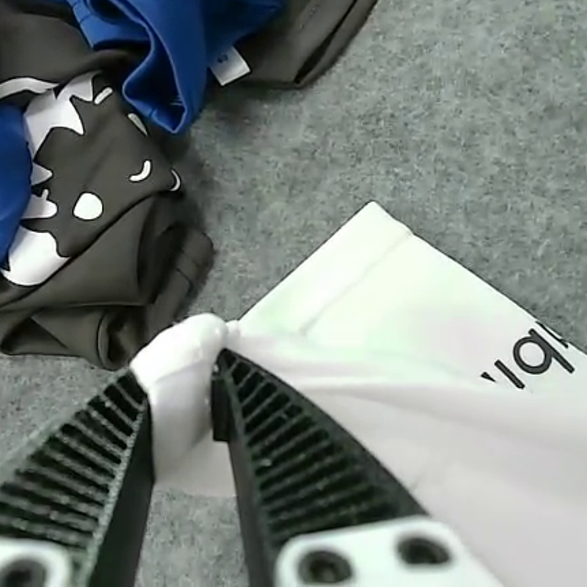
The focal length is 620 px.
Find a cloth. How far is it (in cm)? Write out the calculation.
Position in the image: (106, 260)
Endpoints: (84, 41), (102, 366)
Span in the image = √((102 - 84)² + (366 - 41)²) = 325 px
Physical span ≈ 12.2 cm
Distance from the camera = focal length · physical span / span in the image = 620 · 12.2 / 325 = 23.3 cm
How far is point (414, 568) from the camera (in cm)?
7.3
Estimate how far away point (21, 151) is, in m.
0.224
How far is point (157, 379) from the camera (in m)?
0.119
